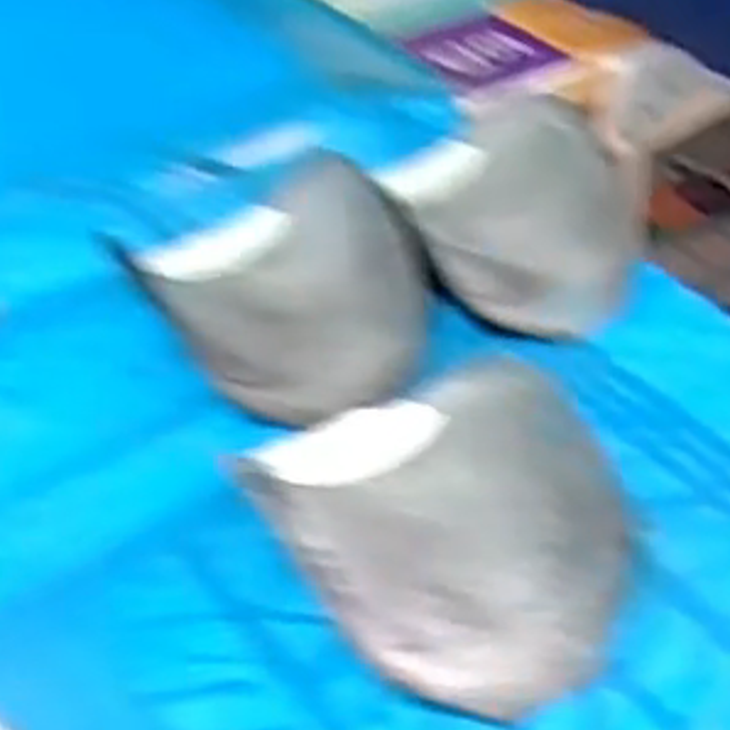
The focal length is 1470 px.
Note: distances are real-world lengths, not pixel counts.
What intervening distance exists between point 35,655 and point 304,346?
0.511ft

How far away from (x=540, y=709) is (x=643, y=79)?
0.452 m

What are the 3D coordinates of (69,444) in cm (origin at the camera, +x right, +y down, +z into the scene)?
(-10.2, 2.8, 52.1)

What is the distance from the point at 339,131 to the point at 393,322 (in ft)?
0.574

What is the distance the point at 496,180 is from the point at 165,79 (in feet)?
0.807

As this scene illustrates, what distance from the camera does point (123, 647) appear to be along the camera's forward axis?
446 millimetres

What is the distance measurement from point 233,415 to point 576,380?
125mm

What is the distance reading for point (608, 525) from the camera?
0.439 m

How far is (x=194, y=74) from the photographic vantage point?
31.00 inches

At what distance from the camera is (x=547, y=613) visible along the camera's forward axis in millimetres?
431

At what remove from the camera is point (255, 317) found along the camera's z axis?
551 millimetres

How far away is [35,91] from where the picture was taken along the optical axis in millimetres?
786

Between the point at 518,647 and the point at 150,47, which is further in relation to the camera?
the point at 150,47

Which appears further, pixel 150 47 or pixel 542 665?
pixel 150 47

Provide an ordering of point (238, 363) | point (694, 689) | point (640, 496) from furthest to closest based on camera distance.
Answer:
point (238, 363) > point (640, 496) > point (694, 689)

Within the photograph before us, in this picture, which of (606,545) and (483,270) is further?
(483,270)

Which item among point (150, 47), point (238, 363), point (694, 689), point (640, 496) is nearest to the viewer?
point (694, 689)

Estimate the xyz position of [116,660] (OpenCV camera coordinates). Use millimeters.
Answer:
(-74, 88, 441)

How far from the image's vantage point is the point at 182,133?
28.25 inches

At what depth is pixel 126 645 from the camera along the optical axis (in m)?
0.446

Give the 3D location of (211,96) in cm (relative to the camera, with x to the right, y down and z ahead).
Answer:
(-7.6, -13.4, 75.9)

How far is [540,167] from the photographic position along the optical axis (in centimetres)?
60.5

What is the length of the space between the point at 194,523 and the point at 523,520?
0.109 meters
